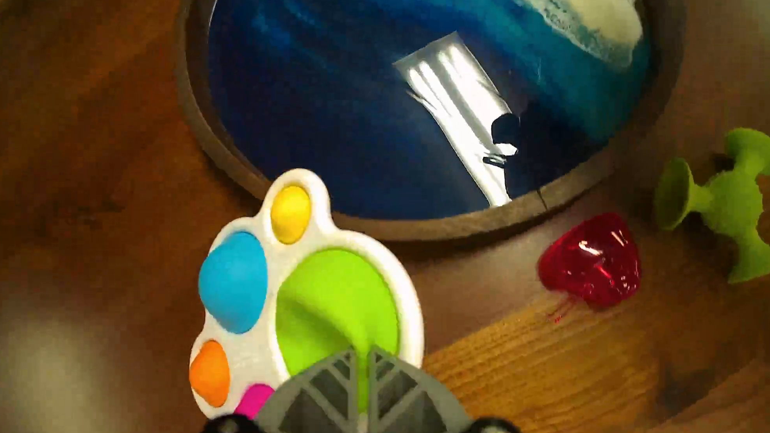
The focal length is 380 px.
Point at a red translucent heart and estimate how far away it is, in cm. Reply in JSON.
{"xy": [592, 262], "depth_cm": 24.7}
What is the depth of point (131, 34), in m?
0.393
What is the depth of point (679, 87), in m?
0.268
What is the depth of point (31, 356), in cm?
36.7
